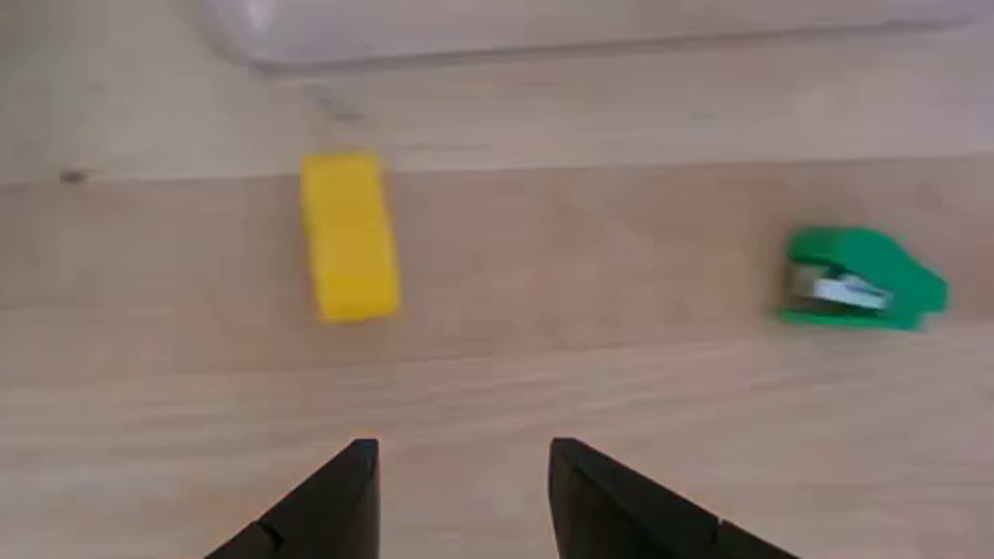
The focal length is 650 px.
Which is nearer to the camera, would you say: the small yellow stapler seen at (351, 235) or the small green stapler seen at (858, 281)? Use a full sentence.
In the depth comparison of the small yellow stapler seen at (351, 235) and the small green stapler seen at (858, 281), the closer one is the small yellow stapler.
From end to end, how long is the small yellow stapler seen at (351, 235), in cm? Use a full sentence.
At its longest, the small yellow stapler seen at (351, 235) measures roughly 3.8 centimetres.
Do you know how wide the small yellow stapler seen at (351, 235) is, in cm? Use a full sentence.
The width of the small yellow stapler seen at (351, 235) is 1.8 centimetres.
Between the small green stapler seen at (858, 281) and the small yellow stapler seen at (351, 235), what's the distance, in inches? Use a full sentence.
The small green stapler seen at (858, 281) and the small yellow stapler seen at (351, 235) sit about 5.3 inches from each other.
